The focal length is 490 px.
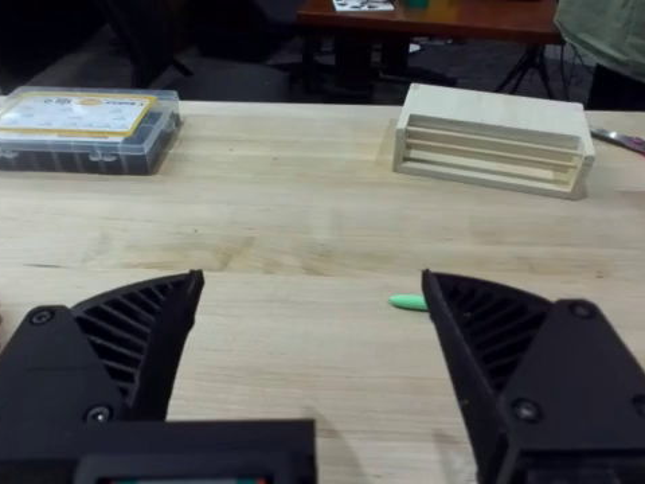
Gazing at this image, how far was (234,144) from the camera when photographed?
55.9 cm

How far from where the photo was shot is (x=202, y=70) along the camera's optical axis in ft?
5.692

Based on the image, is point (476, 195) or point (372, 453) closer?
point (372, 453)

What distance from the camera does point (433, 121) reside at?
0.506 m

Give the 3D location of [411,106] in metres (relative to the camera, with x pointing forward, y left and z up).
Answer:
(0.520, -0.094, 0.143)

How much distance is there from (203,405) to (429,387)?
0.479 feet

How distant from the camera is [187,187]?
0.491 metres

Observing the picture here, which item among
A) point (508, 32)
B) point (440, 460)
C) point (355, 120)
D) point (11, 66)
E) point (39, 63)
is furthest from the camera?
point (39, 63)

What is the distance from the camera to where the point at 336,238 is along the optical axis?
1.429 ft

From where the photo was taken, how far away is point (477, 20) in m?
1.308

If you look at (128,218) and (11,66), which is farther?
(11,66)

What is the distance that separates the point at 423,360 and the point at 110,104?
0.442 metres

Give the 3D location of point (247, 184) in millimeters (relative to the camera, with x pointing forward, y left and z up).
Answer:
(498, 76, 58)

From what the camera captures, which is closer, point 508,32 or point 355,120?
point 355,120

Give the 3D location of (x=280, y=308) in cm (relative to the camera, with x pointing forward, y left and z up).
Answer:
(37.3, 3.2, -5.0)

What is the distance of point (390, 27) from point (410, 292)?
1.103m

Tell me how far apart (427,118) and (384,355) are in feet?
0.885

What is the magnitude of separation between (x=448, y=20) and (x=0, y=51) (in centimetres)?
242.3

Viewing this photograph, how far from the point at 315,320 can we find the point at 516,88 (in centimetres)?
267.9

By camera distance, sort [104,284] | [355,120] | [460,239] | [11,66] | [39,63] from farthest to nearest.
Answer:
[39,63] → [11,66] → [355,120] → [460,239] → [104,284]

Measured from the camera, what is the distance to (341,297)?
0.382 metres

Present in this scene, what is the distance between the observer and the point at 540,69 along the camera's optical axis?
2464 mm

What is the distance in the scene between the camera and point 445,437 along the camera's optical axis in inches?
11.79
